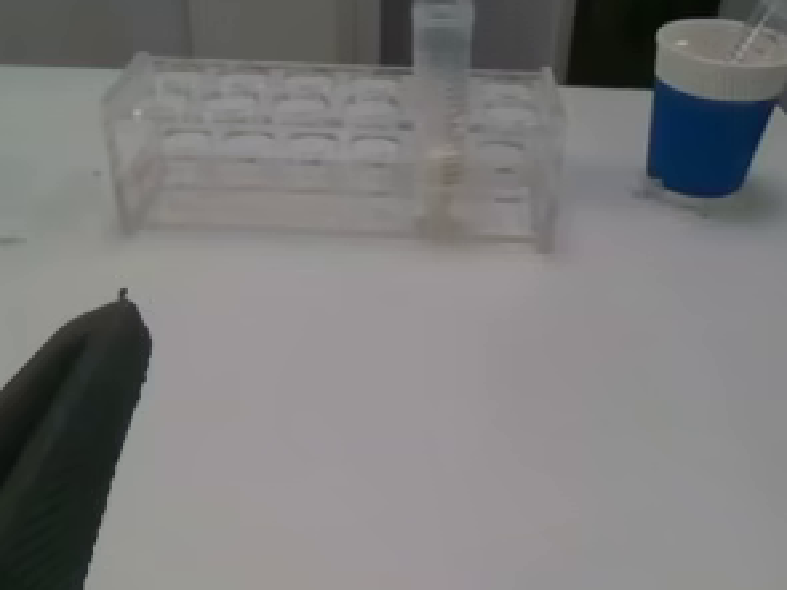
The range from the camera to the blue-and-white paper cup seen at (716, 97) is 0.47 m.
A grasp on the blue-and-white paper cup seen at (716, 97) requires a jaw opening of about 0.06 m.
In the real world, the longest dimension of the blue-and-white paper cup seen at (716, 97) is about 0.10 m.
